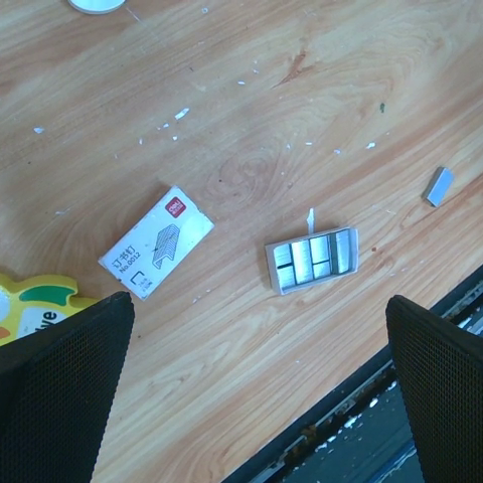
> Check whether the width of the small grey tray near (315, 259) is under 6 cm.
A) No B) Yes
B)
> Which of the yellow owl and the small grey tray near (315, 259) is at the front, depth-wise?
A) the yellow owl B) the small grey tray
A)
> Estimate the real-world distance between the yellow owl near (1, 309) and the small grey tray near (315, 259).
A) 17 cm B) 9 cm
A)
